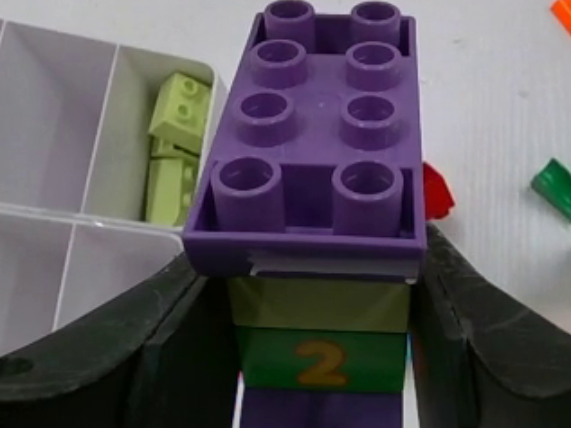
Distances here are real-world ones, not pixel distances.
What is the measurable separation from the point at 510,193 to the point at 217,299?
31.0 cm

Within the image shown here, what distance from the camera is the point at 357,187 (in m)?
0.098

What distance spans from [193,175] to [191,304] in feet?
1.012

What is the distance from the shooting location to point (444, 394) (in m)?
0.083

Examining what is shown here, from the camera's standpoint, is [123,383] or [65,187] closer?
[123,383]

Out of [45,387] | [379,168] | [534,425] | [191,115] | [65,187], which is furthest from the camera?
[65,187]

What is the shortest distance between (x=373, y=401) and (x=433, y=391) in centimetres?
4.1

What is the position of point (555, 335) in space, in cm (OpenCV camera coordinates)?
(3.2, 1.5, 8.3)

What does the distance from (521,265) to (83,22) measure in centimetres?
32.8

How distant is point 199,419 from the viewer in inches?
4.12

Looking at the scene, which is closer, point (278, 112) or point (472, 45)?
point (278, 112)

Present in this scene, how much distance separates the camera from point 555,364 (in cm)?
7.3

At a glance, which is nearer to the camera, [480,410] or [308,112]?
[480,410]

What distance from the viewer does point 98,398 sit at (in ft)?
0.218

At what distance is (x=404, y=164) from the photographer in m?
0.100

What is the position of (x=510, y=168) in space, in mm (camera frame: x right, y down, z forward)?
(130, -26, 396)

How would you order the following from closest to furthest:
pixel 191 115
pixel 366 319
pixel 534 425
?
1. pixel 534 425
2. pixel 366 319
3. pixel 191 115

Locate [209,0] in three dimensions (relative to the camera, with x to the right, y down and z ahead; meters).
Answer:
(-0.051, -0.144, 0.470)

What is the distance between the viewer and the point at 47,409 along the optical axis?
0.184ft

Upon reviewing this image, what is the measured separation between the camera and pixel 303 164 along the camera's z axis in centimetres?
10.0

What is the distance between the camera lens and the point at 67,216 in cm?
33.8

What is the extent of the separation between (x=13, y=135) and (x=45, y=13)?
0.535 feet
